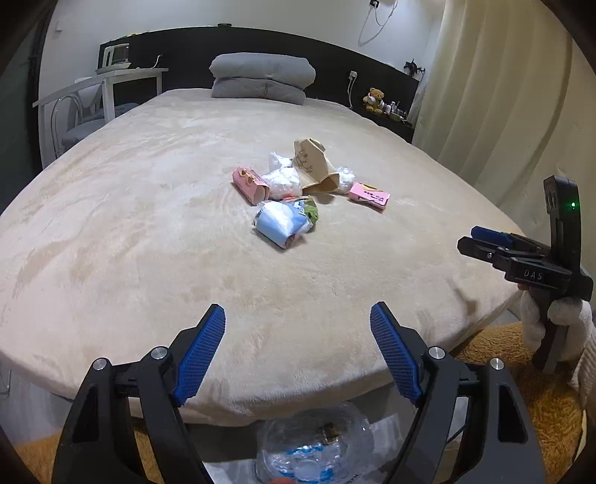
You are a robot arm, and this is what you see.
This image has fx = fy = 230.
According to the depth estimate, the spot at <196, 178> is 13 in from the camera.
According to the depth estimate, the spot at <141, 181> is 11 in from the camera.
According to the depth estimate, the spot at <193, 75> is 51 in from the camera.
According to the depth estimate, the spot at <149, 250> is 8 in from the camera.
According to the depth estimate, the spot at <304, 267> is 9 in from the camera.
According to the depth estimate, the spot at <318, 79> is 63 in from the camera.
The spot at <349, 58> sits 59 in from the camera.
